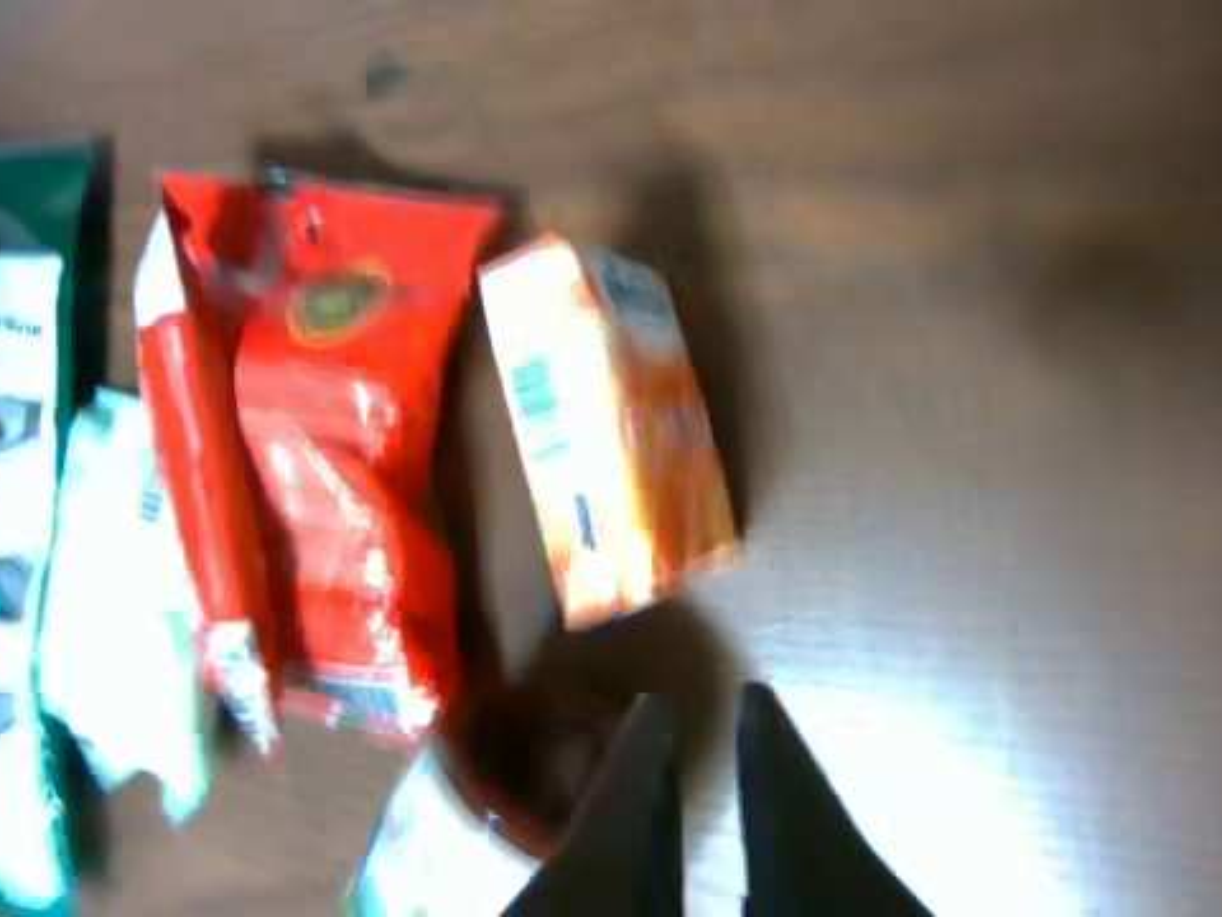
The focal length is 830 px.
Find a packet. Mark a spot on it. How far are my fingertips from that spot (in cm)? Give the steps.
Where the fingertips would meet: at (683, 758), depth ≈ 9.5 cm
Packet: at (609, 421), depth ≈ 16.4 cm
Ahead = object depth − fingertip depth = 16.4 − 9.5 = 6.9 cm
Right of the fingertips ≈ -1.5 cm
Down from the fingertips ≈ -4.1 cm
Total distance = √(ahead² + right² + down²) = √(6.9² + (-1.5)² + (-4.1)²) = 8.2 cm
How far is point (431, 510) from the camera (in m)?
0.234
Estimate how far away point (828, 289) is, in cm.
19.6
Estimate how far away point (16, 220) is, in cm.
30.1
